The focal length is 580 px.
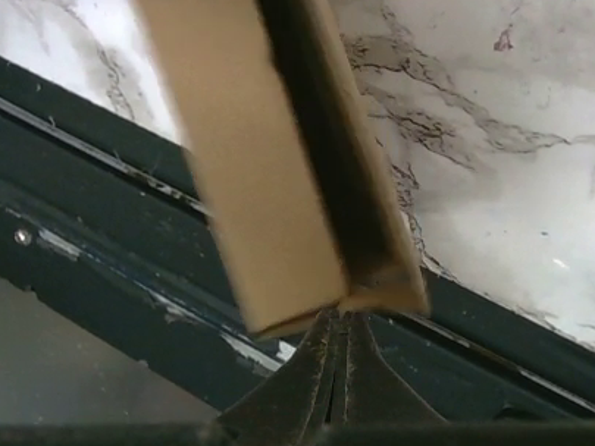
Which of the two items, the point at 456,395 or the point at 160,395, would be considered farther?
the point at 160,395

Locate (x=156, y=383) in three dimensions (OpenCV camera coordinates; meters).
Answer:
(-0.095, 0.110, 0.401)

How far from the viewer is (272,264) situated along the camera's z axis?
0.511ft

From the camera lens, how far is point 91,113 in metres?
0.351

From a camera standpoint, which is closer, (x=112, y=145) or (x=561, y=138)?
(x=561, y=138)

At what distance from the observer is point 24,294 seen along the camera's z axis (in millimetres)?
438

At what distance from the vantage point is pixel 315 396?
8.8cm

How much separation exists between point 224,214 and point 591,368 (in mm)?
195

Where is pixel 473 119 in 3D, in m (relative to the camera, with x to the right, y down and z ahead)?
(0.075, -0.044, 0.241)

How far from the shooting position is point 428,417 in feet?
0.253

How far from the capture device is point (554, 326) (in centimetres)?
25.2

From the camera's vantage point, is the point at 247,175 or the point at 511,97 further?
the point at 511,97

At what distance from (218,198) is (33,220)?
0.973 feet

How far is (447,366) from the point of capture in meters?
0.287

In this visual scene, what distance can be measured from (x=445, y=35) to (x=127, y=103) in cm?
18.3

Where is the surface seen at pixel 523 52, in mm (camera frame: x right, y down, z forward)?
(90, -68, 222)

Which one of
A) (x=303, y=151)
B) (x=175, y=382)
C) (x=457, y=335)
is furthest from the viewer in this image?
(x=175, y=382)

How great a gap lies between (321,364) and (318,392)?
0.013 metres

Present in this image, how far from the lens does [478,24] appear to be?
228 millimetres

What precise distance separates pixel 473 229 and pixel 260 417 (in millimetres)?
197

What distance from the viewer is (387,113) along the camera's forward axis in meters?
0.260

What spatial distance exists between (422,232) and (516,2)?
0.353 ft

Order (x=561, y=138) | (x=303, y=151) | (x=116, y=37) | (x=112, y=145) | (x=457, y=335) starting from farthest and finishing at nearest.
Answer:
1. (x=112, y=145)
2. (x=116, y=37)
3. (x=457, y=335)
4. (x=561, y=138)
5. (x=303, y=151)
